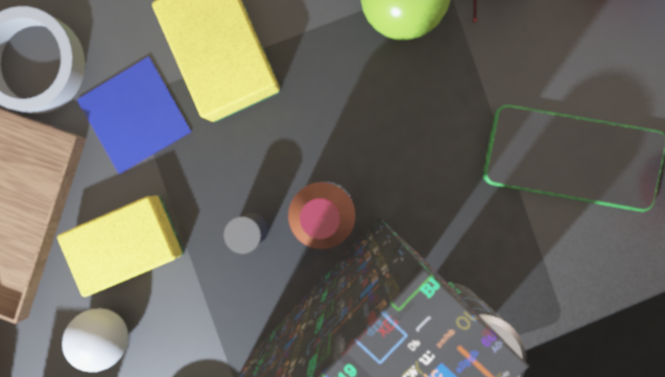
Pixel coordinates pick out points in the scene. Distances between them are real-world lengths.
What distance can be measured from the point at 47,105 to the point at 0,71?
0.071 metres

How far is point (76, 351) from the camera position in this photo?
44.2 cm

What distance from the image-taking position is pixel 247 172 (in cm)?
49.1

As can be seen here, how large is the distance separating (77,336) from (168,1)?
1.013 ft

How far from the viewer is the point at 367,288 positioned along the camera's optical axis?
27.6cm

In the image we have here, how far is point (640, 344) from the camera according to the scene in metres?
1.065

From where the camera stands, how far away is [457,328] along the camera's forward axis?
21.3 centimetres

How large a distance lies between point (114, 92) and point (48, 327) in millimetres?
244

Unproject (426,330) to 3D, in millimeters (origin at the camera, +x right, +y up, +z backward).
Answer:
(39, -59, -214)

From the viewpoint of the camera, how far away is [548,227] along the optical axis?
48.6 centimetres

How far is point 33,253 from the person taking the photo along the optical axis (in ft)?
1.625

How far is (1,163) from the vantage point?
0.494m

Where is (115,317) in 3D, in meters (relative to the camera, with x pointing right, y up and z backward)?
(-0.204, -0.121, -0.469)
